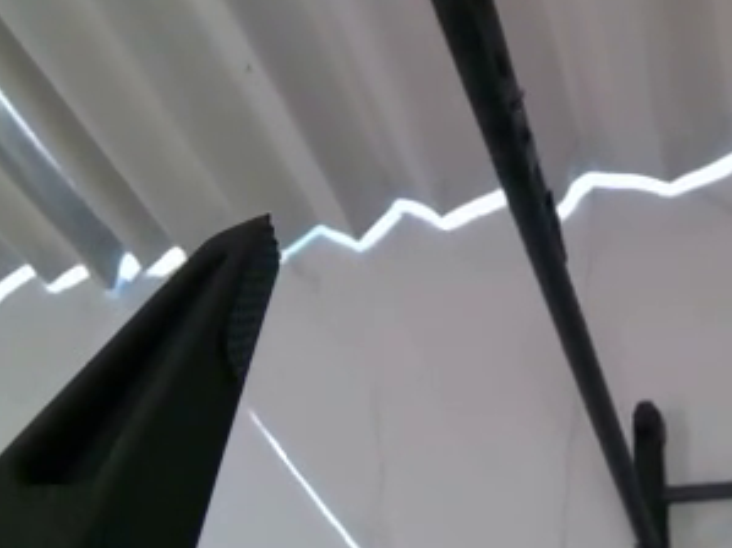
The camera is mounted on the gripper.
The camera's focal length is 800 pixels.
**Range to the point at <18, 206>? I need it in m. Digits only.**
1.70

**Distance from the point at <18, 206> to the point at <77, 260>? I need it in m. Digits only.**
0.16

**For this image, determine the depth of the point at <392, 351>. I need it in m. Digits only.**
1.26

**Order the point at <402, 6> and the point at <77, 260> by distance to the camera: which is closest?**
point at <402, 6>

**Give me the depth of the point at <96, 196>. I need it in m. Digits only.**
1.62

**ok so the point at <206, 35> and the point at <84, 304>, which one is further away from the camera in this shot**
point at <84, 304>

